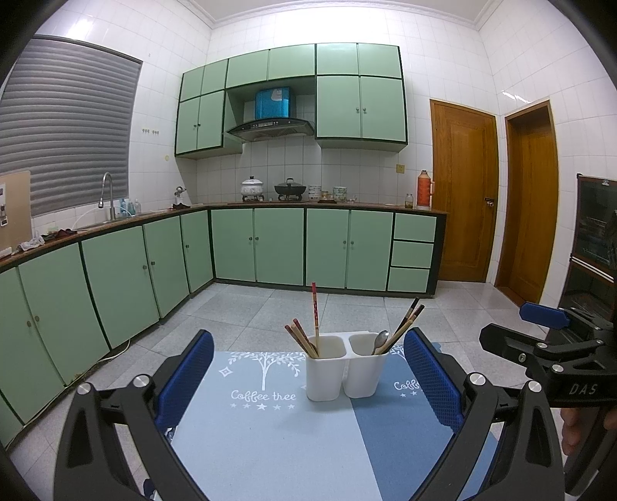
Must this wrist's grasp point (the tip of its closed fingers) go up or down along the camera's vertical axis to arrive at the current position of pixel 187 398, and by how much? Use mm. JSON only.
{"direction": "down", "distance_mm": 25}

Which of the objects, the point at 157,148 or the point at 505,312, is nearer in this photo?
the point at 505,312

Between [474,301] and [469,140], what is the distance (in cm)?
172.3

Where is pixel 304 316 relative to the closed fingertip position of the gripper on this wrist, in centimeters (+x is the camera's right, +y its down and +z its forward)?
(-3.3, 37.1, 158.7)

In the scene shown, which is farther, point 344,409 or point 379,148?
point 379,148

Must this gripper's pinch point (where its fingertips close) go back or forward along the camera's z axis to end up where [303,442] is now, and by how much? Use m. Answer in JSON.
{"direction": "forward", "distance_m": 0.184}

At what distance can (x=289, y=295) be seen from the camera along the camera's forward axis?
2073 mm

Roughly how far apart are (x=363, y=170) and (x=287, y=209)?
0.934 m

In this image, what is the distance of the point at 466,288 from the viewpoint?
2162mm

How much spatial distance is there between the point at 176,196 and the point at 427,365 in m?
2.598

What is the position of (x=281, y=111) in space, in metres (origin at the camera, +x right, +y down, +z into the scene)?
(-0.258, -1.444, 1.936)

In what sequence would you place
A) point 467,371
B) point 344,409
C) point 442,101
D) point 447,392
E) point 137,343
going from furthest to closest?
1. point 442,101
2. point 137,343
3. point 467,371
4. point 344,409
5. point 447,392

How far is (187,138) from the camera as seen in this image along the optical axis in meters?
2.018

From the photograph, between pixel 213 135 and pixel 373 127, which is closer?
pixel 373 127

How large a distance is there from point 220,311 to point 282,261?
0.709 metres

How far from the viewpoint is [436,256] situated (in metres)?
1.831

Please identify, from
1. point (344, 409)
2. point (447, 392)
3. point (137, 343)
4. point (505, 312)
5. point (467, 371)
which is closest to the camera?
point (447, 392)

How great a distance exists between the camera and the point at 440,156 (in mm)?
2037

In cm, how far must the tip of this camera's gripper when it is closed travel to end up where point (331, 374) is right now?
30.2

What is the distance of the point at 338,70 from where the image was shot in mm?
1585

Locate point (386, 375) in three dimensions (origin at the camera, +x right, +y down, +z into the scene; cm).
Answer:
(17.6, 25.7, 47.2)

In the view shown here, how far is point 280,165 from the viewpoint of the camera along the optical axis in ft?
7.801

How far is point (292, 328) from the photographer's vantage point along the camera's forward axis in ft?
1.040

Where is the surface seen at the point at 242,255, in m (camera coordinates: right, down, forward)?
(-0.622, -0.060, 2.168)

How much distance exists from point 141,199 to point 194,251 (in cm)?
76.3

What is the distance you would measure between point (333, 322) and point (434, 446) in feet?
4.521

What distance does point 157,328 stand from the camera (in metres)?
1.426
